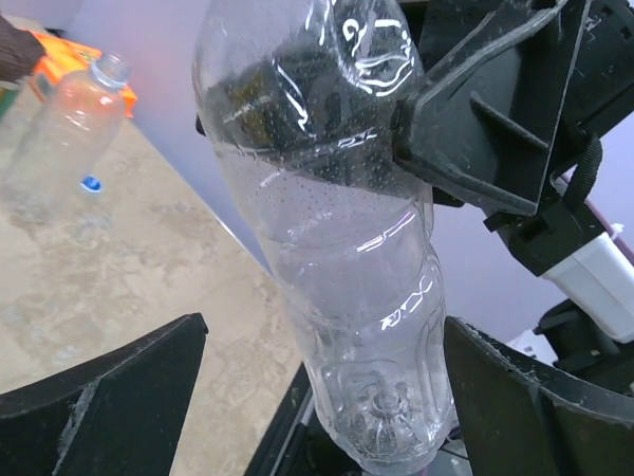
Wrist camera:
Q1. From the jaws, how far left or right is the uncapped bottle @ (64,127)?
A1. Left by 10.3 inches.

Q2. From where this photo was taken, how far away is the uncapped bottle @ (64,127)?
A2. 15.5 inches.

